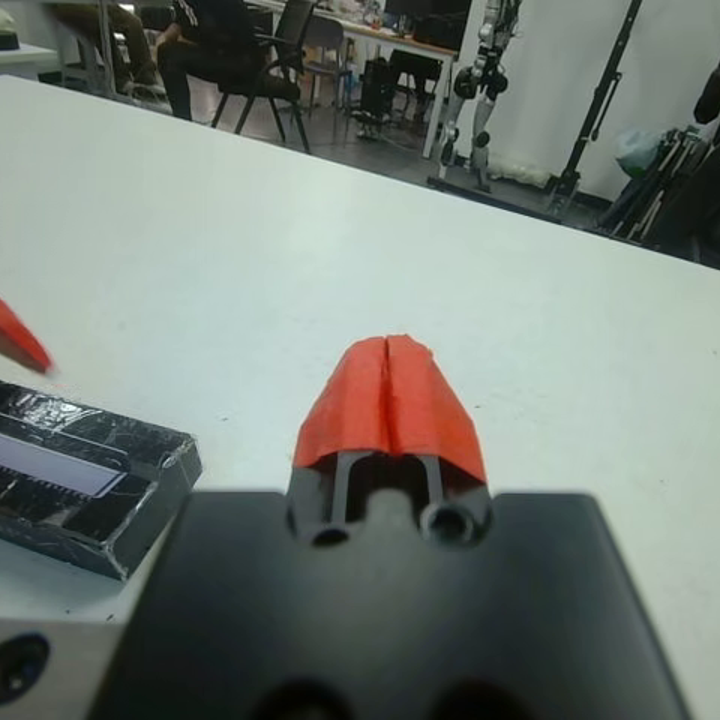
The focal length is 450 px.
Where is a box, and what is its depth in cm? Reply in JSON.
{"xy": [71, 503], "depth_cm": 16.8}
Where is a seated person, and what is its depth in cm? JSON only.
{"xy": [212, 36], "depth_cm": 253.9}
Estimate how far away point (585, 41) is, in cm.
276.2
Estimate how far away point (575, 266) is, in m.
0.498
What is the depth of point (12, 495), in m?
0.166
